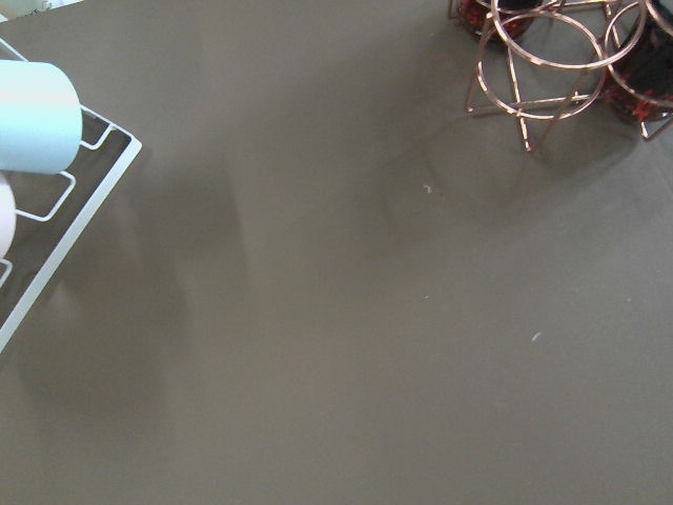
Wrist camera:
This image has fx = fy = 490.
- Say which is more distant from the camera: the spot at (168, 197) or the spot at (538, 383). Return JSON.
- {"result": "spot at (168, 197)"}
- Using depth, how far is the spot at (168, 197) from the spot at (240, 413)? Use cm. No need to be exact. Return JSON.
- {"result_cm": 18}
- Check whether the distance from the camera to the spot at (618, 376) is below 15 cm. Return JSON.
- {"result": false}
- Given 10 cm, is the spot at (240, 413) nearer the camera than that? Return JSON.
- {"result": false}
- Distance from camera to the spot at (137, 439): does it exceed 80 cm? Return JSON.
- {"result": false}
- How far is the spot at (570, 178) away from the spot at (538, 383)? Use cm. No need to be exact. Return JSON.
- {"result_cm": 16}
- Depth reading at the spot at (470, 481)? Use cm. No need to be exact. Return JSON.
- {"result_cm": 34}
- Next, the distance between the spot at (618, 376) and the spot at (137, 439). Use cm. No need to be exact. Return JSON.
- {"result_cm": 35}
